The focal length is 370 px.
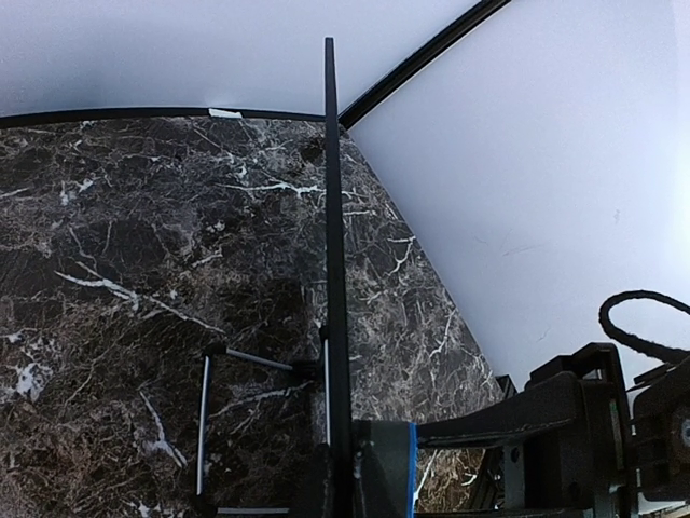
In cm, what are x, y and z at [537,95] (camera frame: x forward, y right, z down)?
(61.6, 40.5, -33.0)

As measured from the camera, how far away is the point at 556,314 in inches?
27.78

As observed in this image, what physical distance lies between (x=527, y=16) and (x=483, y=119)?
0.251 metres

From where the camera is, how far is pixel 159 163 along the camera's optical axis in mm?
379

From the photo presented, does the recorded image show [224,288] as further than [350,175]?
No

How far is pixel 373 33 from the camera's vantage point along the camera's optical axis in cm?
56.3

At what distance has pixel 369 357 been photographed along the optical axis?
0.481 meters

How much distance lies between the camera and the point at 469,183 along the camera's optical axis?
0.746 meters

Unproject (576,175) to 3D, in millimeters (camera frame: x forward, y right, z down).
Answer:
(618, 480, -169)

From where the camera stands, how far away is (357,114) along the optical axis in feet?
2.684

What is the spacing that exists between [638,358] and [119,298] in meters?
0.940

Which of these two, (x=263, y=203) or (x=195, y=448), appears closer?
(x=195, y=448)

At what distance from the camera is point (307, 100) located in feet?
2.191

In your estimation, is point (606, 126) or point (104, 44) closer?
point (104, 44)

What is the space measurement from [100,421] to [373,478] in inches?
9.97

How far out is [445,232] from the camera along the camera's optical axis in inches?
31.61

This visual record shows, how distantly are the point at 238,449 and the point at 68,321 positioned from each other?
0.603ft
